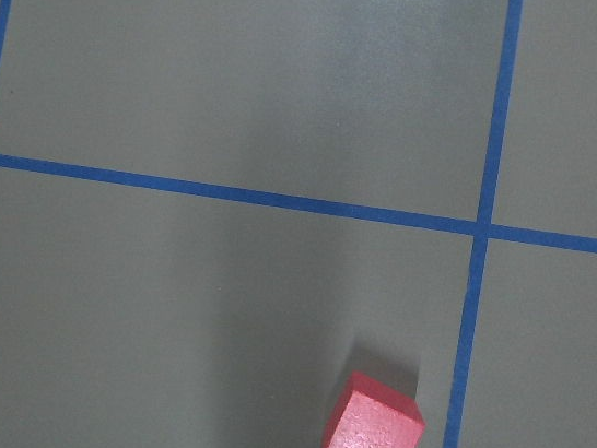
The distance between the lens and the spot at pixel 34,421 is 39.4 cm.
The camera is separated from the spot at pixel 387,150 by 37.5 cm.
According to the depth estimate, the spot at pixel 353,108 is 37.9 cm from the camera.
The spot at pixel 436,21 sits 37.5 cm from the camera.
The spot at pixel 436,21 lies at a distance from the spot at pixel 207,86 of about 17.9 cm.
